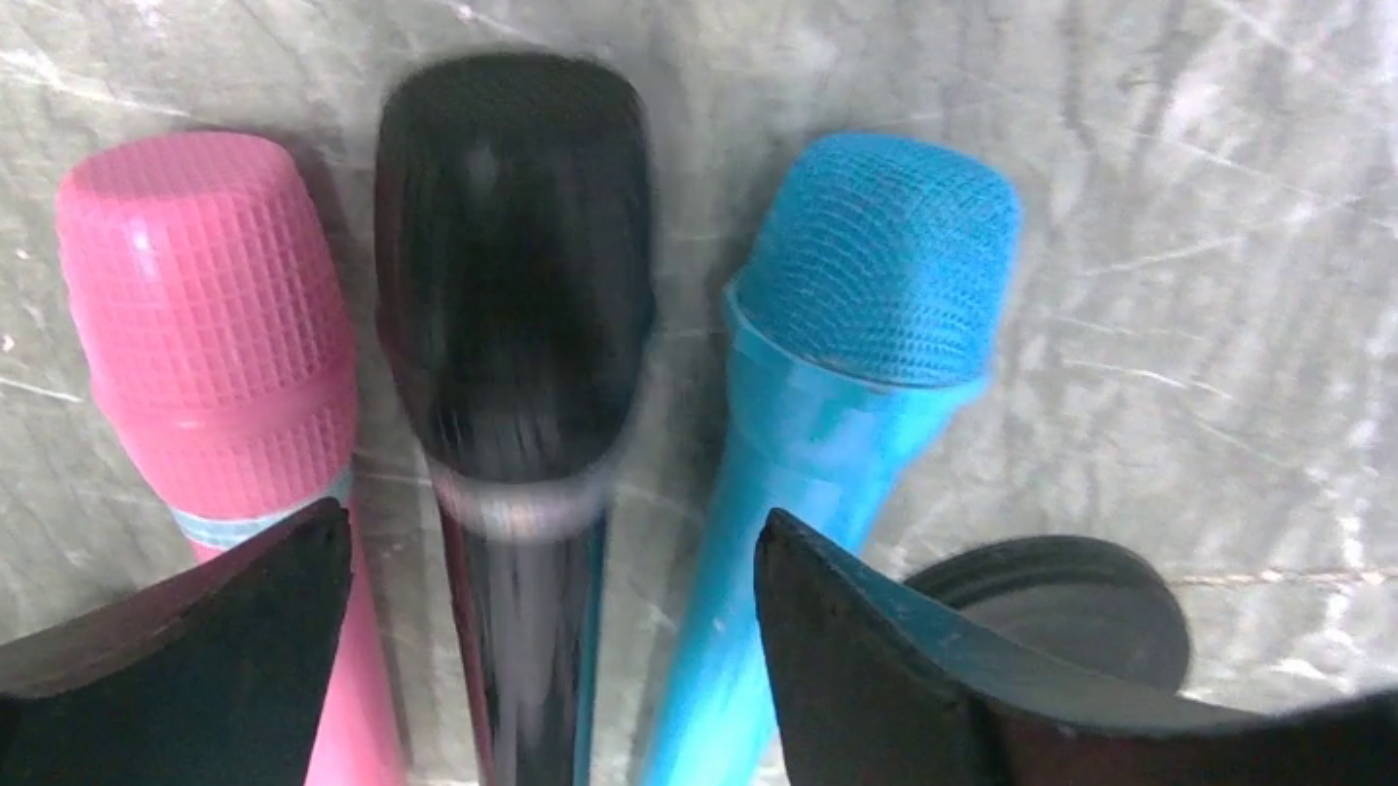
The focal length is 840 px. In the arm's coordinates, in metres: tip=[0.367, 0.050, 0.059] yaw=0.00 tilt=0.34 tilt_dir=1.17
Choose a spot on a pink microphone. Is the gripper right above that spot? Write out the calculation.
Pink microphone: pixel (211, 318)
Going straight down, the gripper lands at: (552, 513)
Error right in the image ≈ -0.052 m
Error up in the image ≈ 0.038 m
Image right, in the arm's axes = (cos(yaw), sin(yaw)) = (cos(0.00), sin(0.00)) = (1.000, 0.000)
Image up, in the arm's axes = (-sin(yaw), cos(yaw)) = (0.000, 1.000)
Move = error right × image right + error up × image up = -0.052 × (1.000, 0.000) + 0.038 × (0.000, 1.000) = (-0.052, 0.038) m
New position = tip + move = (0.367, 0.050) + (-0.052, 0.038) = (0.315, 0.088) m
Length of the move = √((-0.052)² + 0.038²) = 0.064 m
Lined up (within 0.02 m)? 0.064 ≥ 0.02, so no
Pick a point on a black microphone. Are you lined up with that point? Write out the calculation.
Black microphone: pixel (515, 339)
Going straight down, the gripper lands at: (552, 513)
Error right in the image ≈ -0.005 m
Error up in the image ≈ 0.036 m
Image right, in the arm's axes = (cos(yaw), sin(yaw)) = (cos(0.00), sin(0.00)) = (1.000, 0.000)
Image up, in the arm's axes = (-sin(yaw), cos(yaw)) = (0.000, 1.000)
Move = error right × image right + error up × image up = -0.005 × (1.000, 0.000) + 0.036 × (0.000, 1.000) = (-0.005, 0.036) m
New position = tip + move = (0.367, 0.050) + (-0.005, 0.036) = (0.362, 0.086) m
Length of the move = √((-0.005)² + 0.036²) = 0.036 m
Lined up (within 0.02 m)? 0.036 ≥ 0.02, so no
